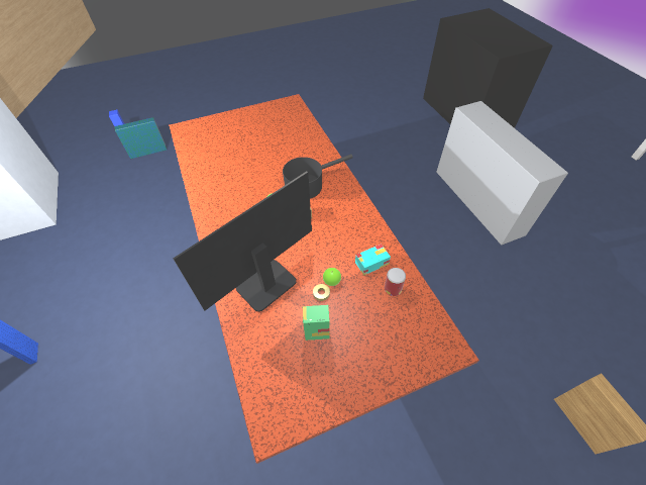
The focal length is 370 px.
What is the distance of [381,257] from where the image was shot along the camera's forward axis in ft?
5.19

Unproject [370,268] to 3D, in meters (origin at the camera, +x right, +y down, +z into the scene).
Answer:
(0.206, 0.110, 1.579)

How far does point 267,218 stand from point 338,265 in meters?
0.46

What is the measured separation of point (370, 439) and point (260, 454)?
104.3 cm

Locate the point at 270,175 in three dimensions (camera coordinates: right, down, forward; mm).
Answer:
(-287, -364, 1996)

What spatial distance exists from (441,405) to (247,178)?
5.572ft

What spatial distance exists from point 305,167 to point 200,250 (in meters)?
0.95

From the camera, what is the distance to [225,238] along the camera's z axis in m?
1.20

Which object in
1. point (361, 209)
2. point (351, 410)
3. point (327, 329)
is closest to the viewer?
point (351, 410)

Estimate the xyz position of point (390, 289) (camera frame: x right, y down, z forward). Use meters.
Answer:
(0.274, 0.191, 1.501)

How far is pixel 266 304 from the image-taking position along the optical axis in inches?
59.46

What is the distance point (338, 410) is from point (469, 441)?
118.0 cm

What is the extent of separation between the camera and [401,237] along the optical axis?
288.4 cm

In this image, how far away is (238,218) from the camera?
119.2cm

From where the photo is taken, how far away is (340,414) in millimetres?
1261

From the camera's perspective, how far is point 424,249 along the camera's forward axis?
2.81 m

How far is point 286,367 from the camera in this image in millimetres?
1363

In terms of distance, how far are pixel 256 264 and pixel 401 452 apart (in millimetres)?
1391

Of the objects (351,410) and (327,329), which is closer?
(351,410)

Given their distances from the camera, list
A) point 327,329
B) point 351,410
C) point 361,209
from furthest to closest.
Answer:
point 361,209, point 327,329, point 351,410

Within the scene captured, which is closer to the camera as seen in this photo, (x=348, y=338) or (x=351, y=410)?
(x=351, y=410)

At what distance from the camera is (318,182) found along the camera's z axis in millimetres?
1836

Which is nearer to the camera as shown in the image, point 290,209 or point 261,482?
point 290,209
